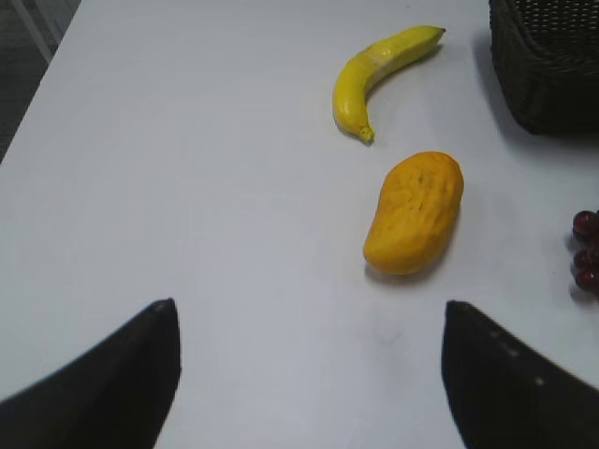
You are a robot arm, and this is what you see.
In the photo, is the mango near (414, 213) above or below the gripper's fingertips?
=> above
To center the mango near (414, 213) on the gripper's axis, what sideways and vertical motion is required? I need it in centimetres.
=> right 7 centimeters, then down 4 centimeters
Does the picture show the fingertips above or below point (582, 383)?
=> above
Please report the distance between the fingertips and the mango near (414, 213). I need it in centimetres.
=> 22 centimeters
